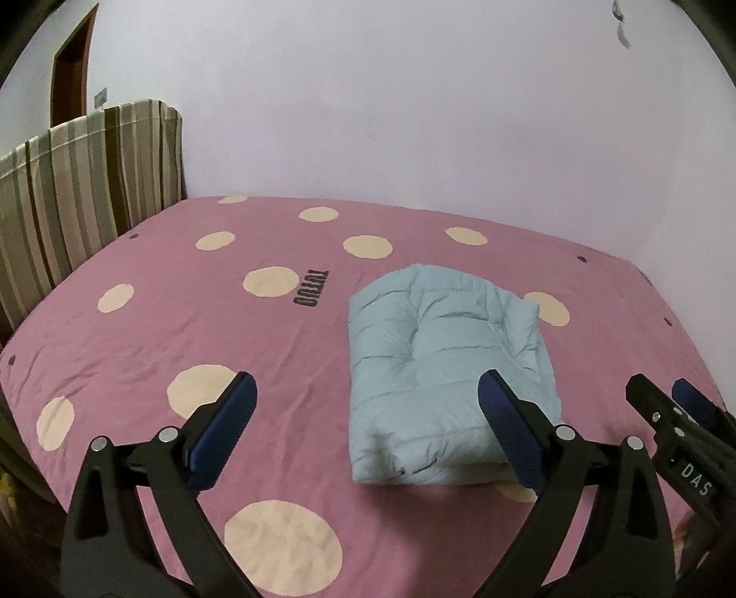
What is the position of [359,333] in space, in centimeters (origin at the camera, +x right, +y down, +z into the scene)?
(-1.1, 4.4, 34.4)

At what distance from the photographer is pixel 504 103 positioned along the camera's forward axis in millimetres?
595

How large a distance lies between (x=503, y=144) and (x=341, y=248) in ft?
1.850

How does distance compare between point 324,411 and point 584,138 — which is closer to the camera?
point 324,411

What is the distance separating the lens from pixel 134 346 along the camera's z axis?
33.7 centimetres

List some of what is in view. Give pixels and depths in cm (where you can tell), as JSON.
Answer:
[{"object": "pale blue puffer jacket", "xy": [442, 387], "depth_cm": 25.0}, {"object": "striped headboard", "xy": [88, 184]}]

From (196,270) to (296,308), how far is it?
27.0 centimetres

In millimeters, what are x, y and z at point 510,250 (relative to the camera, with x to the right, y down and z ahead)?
(361, -119, 653)

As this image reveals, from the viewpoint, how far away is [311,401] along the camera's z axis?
31.5 cm

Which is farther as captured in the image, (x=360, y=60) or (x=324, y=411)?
(x=360, y=60)

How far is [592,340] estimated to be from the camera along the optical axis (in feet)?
1.345

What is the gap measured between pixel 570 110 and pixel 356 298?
83.6 centimetres

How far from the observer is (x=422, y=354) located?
0.976ft

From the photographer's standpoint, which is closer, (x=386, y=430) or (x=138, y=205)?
(x=386, y=430)

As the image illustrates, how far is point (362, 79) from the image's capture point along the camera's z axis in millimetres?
643

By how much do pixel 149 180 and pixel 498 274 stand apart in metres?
1.167

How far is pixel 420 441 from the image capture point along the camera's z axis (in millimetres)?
210

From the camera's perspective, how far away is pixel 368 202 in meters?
0.861
